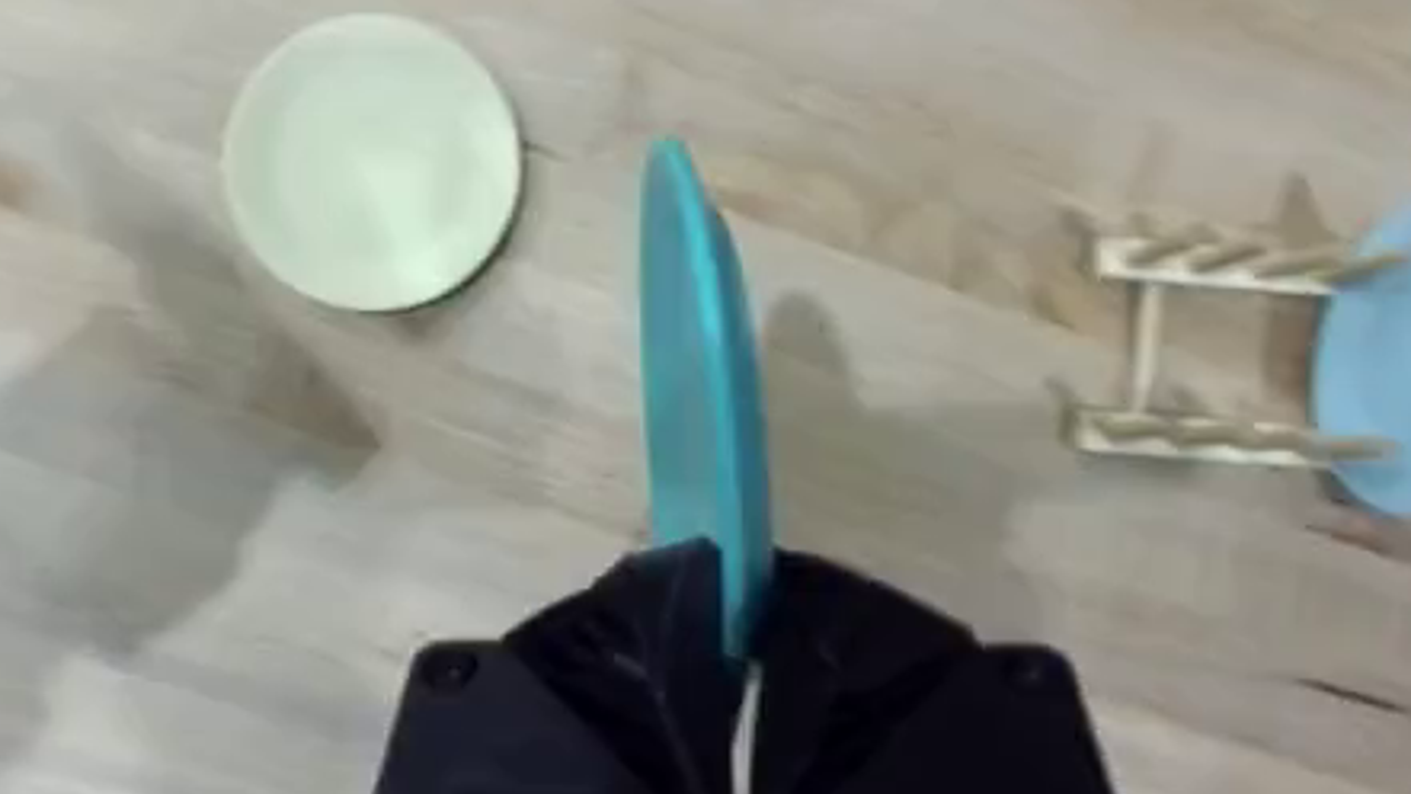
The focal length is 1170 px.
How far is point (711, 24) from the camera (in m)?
0.463
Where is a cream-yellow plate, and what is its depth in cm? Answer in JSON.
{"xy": [372, 161], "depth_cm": 45.9}
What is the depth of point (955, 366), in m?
0.469
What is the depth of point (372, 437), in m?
0.467
